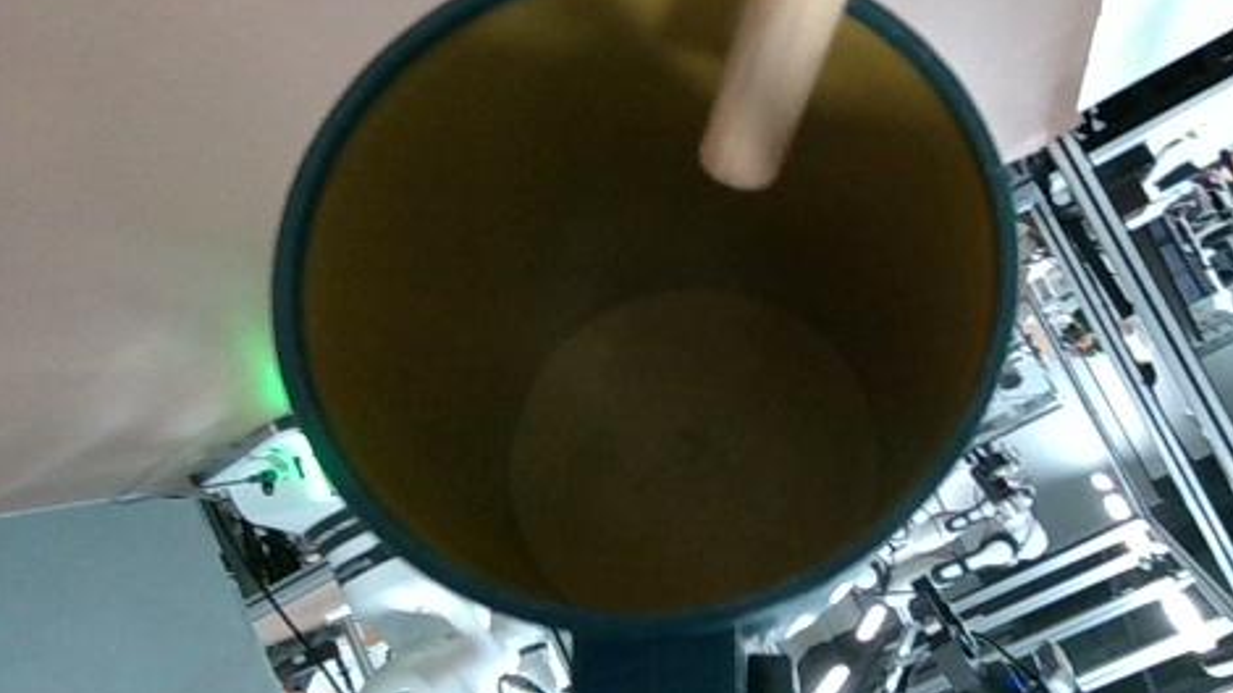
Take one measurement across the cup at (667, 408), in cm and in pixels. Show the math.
Actual span: about 7.3 cm
Opposite edges: (287, 210), (894, 527)
Span in the image = sqrt((894 - 287)^2 + (527 - 210)^2) = 685 px
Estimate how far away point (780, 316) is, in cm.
18.7
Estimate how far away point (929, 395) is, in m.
0.144
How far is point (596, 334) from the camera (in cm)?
18.4
